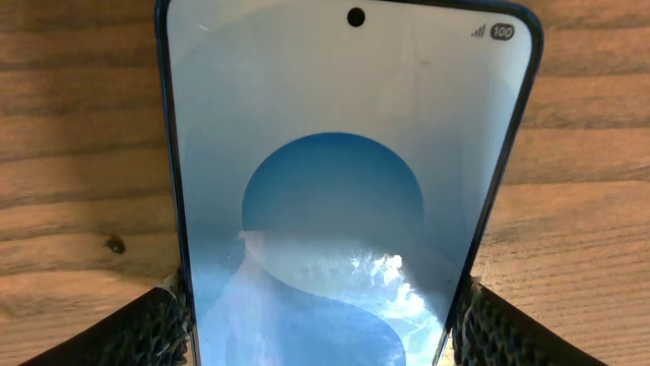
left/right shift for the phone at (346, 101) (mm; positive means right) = +5
